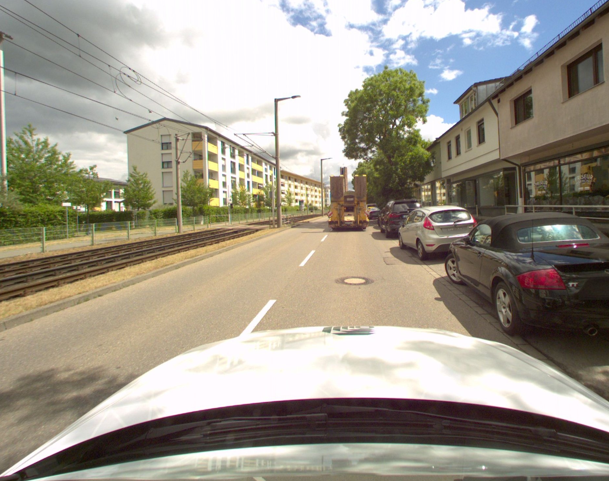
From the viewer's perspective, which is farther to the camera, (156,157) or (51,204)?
(156,157)

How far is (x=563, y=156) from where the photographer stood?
1054 centimetres

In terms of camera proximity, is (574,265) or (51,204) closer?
(574,265)

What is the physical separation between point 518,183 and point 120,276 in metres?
16.7

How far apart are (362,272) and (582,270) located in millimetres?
4657

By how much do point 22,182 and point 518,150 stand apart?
3440 centimetres

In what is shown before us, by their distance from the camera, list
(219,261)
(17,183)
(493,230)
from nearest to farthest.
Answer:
1. (493,230)
2. (219,261)
3. (17,183)

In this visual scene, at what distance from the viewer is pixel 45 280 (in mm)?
8139

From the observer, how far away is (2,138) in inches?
893

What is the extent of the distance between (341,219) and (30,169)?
24.8 m

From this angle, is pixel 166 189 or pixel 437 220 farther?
pixel 166 189

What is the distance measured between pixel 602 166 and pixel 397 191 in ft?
50.7

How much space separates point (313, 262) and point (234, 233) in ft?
50.1

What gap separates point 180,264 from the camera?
29.7ft

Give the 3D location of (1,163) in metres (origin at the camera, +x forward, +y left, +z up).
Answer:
(22.80, 19.31, 5.11)

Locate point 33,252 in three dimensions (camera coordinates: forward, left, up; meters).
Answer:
(14.60, 10.87, -0.38)

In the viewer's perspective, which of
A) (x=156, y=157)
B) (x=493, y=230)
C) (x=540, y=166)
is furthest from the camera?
(x=156, y=157)

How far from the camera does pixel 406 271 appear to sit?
728 centimetres

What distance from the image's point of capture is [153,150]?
48.9m

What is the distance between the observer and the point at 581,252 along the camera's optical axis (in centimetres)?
302

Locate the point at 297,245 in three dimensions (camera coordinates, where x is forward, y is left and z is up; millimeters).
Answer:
(13117, 184, -163)

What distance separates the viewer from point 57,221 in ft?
72.6

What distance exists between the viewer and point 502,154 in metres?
13.9
